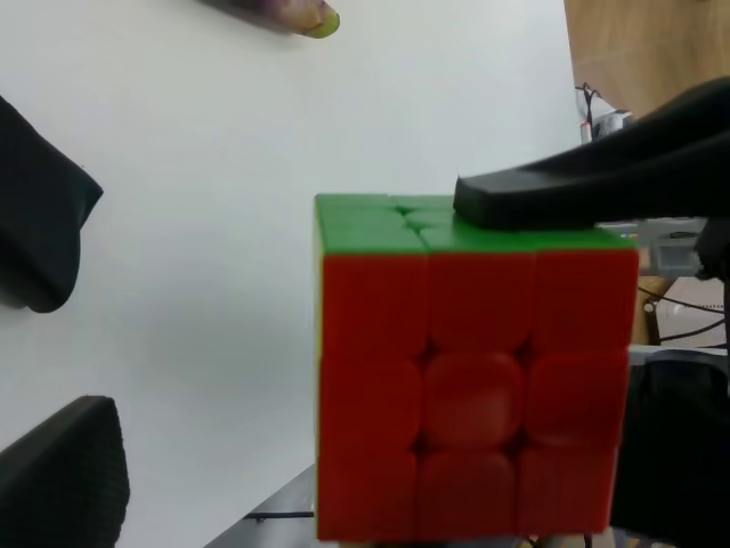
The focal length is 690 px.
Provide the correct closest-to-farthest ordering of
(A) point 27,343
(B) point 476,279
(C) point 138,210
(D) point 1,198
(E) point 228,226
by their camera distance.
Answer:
(B) point 476,279
(D) point 1,198
(A) point 27,343
(C) point 138,210
(E) point 228,226

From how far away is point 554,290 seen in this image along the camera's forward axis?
0.106 meters

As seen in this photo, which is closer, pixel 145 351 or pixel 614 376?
pixel 614 376

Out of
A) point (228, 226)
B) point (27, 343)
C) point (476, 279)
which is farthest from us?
point (228, 226)

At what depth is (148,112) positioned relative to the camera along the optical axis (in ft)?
1.246

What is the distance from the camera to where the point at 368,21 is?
0.524 meters

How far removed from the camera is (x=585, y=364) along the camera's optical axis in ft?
0.361

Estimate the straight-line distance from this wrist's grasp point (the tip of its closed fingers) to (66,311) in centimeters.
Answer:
27.0

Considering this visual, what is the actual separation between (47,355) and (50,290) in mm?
52

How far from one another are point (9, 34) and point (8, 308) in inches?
4.95

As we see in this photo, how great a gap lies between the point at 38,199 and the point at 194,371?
5.71 inches

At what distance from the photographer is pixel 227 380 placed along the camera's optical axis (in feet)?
1.378

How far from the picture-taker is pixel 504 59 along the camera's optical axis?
683 mm

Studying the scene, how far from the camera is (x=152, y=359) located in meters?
0.380

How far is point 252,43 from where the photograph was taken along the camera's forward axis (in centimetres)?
43.6

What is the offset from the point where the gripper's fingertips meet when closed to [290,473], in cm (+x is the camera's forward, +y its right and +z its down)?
(34.2, -5.5, 10.3)

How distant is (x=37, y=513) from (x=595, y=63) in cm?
280.0

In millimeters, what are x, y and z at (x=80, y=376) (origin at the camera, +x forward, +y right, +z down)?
(349, -143, 50)

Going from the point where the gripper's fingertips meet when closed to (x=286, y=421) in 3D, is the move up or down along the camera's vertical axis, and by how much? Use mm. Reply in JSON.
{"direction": "down", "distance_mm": 69}

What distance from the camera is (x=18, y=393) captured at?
32.4 cm

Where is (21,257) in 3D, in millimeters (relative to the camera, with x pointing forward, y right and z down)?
(287, -142, -7)

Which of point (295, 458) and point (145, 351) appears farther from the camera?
point (295, 458)

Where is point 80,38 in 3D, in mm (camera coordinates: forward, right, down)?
(350, -143, -118)

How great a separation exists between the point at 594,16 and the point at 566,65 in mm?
2035

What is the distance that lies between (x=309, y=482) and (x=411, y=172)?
253 millimetres

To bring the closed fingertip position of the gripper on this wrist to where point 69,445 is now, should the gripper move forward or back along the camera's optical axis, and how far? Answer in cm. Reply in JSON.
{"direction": "back", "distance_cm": 2.2}

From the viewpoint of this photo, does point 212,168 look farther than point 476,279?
Yes
